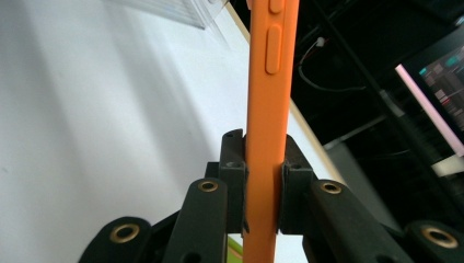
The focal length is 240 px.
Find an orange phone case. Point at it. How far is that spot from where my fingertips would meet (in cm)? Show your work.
Where the fingertips would meet: pixel (250, 145), depth ≈ 11.2 cm
Orange phone case: pixel (275, 13), depth ≈ 6.8 cm
Ahead = object depth - fingertip depth = 6.8 - 11.2 = -4.4 cm
Right of the fingertips ≈ 0.4 cm
Down from the fingertips ≈ -4.0 cm
Total distance = √(ahead² + right² + down²) = √((-4.4)² + 0.4² + (-4.0)²) = 6.0 cm
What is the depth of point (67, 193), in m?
0.128
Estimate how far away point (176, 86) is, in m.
0.242
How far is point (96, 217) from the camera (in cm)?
13.2
